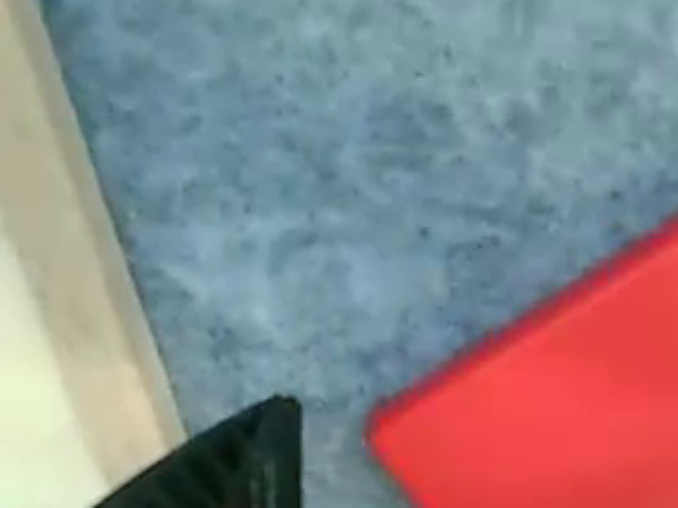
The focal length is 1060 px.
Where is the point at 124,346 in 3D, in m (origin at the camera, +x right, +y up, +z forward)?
(-0.027, -0.012, 0.134)

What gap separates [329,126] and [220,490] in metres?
0.046

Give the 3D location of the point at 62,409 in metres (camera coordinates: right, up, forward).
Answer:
(-0.038, -0.021, 0.147)

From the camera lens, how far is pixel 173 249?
138mm

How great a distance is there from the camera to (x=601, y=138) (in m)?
0.128

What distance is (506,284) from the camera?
0.138 metres

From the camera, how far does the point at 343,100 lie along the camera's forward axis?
128mm

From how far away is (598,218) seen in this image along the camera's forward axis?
0.436ft

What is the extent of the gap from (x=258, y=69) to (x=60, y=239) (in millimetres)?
31

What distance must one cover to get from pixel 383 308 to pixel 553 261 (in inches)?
0.90

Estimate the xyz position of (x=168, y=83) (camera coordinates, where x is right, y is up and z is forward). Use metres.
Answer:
(-0.020, 0.020, 0.127)

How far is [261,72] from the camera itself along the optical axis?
12.6 cm

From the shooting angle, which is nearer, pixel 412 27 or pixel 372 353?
pixel 412 27

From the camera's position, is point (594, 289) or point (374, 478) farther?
point (374, 478)

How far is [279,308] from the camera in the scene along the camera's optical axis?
141 millimetres

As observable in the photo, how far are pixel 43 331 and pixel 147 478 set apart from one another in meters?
0.042

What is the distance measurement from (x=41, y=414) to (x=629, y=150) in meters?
0.085

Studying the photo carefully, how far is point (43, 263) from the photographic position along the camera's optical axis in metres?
0.130

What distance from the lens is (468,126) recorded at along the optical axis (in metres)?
0.128
